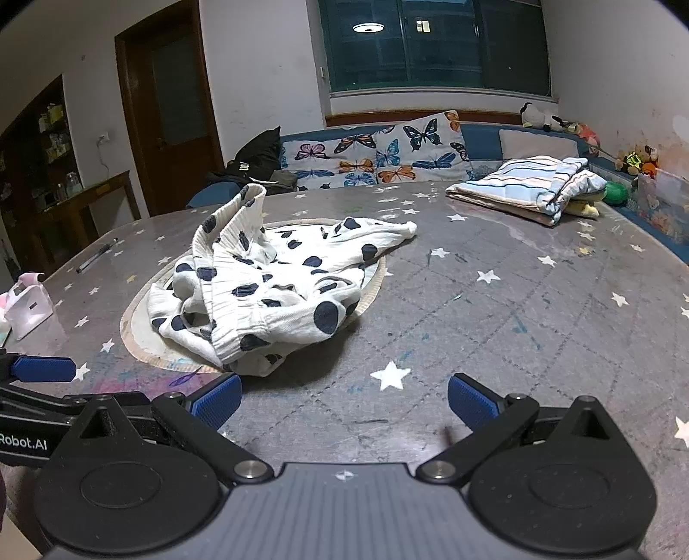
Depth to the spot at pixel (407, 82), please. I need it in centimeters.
~224.2 cm
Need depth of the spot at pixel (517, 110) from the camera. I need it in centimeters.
~203.5 cm
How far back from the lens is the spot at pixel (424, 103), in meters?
~2.150 m
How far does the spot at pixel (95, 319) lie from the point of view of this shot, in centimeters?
~30.8 cm
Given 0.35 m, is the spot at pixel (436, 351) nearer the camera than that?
yes
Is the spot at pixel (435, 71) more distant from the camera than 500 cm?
no
